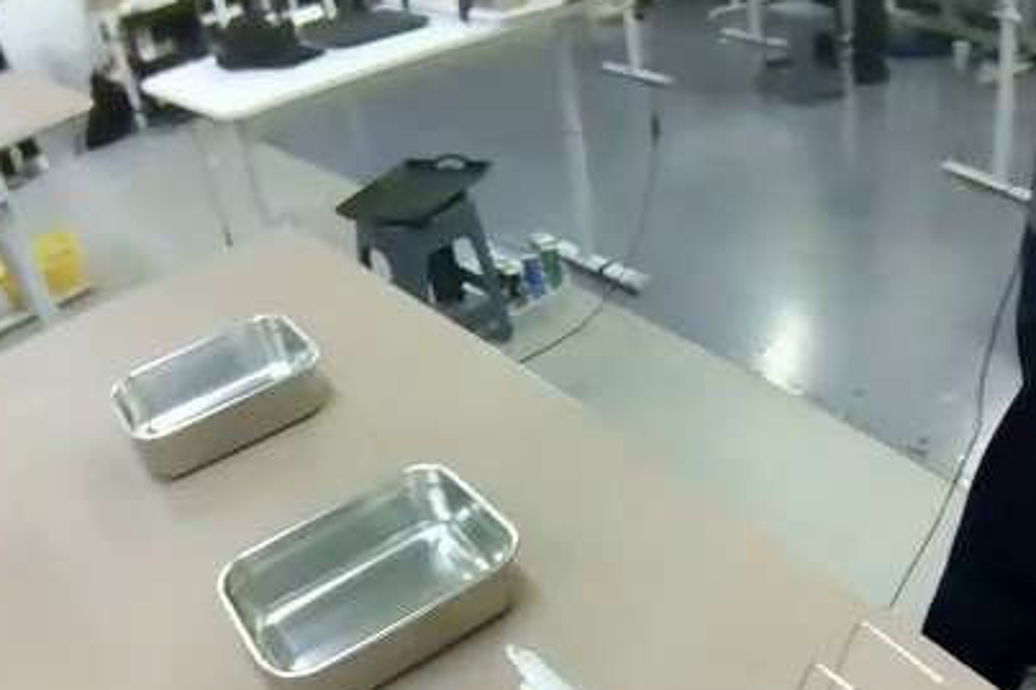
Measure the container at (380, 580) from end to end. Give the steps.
Real size ~ 19.3 cm
Opposite edges: (250, 651), (506, 521)
Size in pixels = sqrt((506 - 250)**2 + (651 - 521)**2) = 287 px
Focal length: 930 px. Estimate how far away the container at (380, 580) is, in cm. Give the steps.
Depth = focal length * real size / size in pixels = 930 * 19.3 / 287 = 62.5 cm
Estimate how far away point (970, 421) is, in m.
1.948
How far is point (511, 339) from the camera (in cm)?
256.3
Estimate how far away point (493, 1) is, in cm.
193.0
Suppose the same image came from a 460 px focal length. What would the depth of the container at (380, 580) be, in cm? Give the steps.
Depth = focal length * real size / size in pixels = 460 * 19.3 / 287 = 30.9 cm
